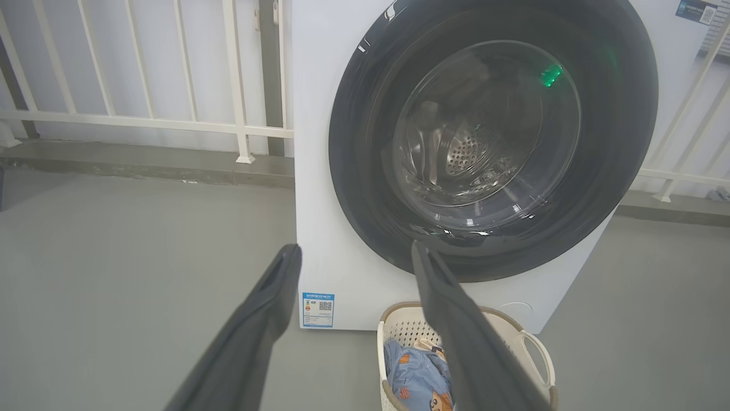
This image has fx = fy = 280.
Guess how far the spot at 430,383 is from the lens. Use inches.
Roughly 19.2 in.
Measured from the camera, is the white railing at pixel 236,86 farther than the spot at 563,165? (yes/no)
Yes.
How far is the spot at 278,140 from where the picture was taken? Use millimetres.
I'd estimate 1192 mm.
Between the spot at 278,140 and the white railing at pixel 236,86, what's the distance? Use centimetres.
Roughly 25.7 cm.
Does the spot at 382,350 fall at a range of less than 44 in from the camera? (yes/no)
Yes.
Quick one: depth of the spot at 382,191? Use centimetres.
It's roughly 45.7 cm from the lens.
